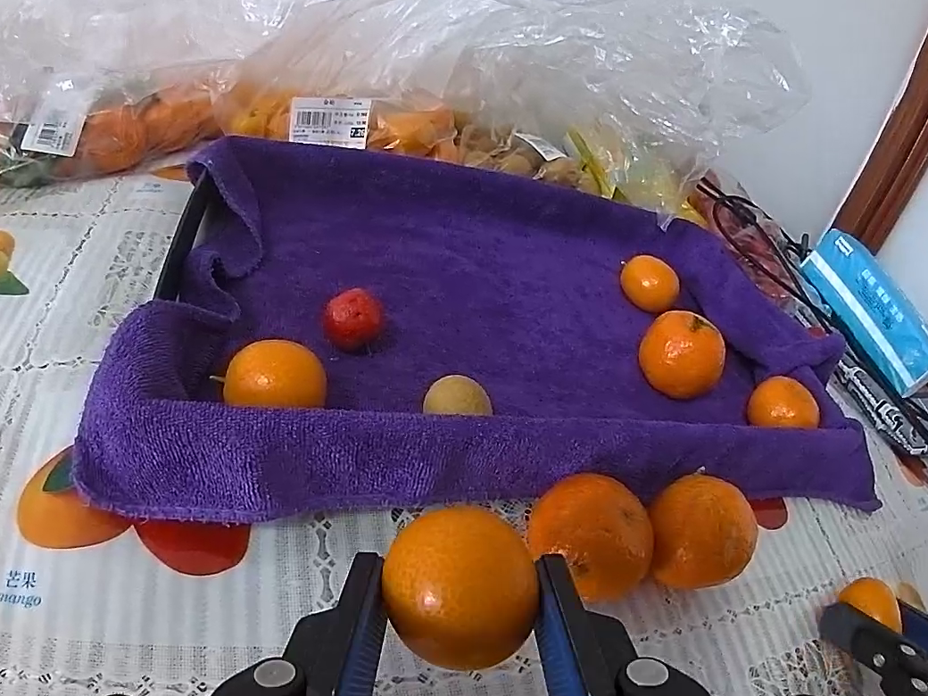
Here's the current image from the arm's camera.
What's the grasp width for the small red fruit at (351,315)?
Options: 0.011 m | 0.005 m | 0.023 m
0.023 m
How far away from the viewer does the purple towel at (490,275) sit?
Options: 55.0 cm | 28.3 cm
28.3 cm
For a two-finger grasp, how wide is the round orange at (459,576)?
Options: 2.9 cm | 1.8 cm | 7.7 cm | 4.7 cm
2.9 cm
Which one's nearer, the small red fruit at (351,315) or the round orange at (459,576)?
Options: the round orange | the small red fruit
the round orange
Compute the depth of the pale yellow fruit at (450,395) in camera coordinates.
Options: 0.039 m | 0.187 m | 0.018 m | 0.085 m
0.187 m
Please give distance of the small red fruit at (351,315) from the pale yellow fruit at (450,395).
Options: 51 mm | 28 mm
51 mm
